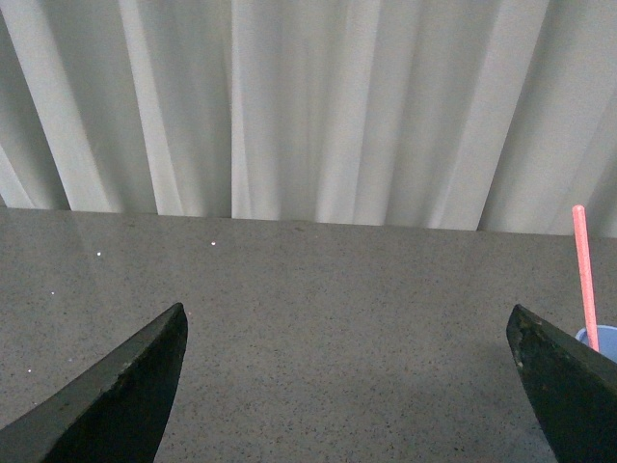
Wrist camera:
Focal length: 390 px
I want to know how far point <300, 405> is from the camera. (in mm) Number only.

374

Please report the distance between the lens and point <581, 400>. (in mm) Number only.

75

Depth reading at point <192, 363>? (in mm) Number only.

416

Please tell me whether point <75, 30> or point <356, 443> is farther from the camera.

point <75, 30>

How far is it from point <300, 405> over to point <192, 363>? (in mm) Number only.

128

how far away is point <390, 128> from the camera in this shot
(in mm) Number only.

583

Give the depth of point <26, 138> relative to the camera. (in mm) Number only.

643

